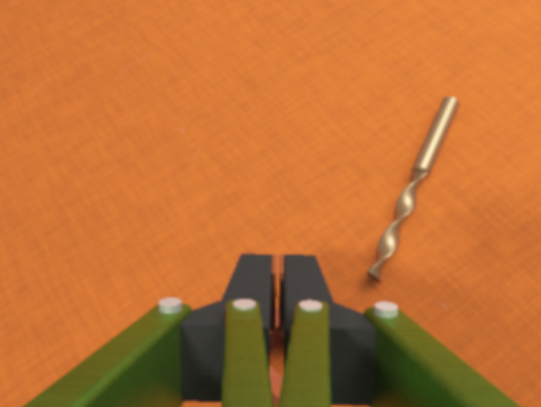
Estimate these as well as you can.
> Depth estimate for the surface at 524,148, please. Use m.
0.249 m.
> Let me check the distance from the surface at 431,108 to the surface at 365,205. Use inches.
2.4 in.
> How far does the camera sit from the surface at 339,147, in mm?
258 mm.
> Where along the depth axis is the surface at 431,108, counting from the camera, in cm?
26.4 cm.
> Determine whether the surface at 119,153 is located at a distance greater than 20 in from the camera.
No.
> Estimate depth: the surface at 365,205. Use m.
0.241 m.
